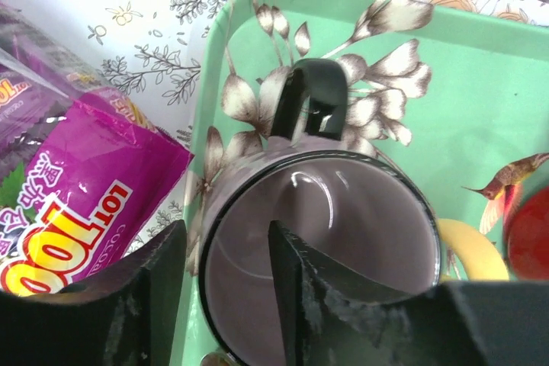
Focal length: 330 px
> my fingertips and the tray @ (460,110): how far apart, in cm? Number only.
16.7
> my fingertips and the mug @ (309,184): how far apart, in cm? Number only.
5.0
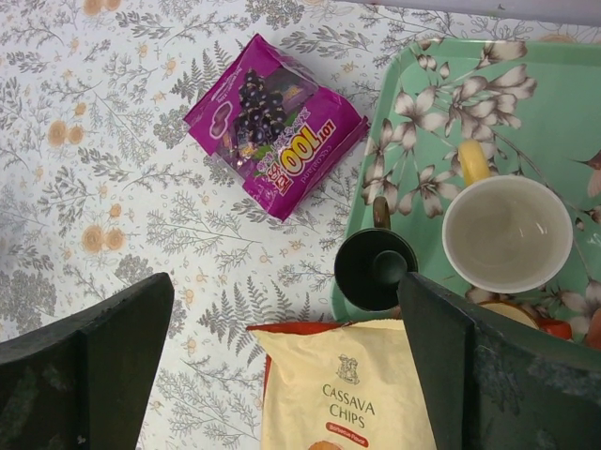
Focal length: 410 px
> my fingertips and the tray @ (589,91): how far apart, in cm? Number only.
36.0
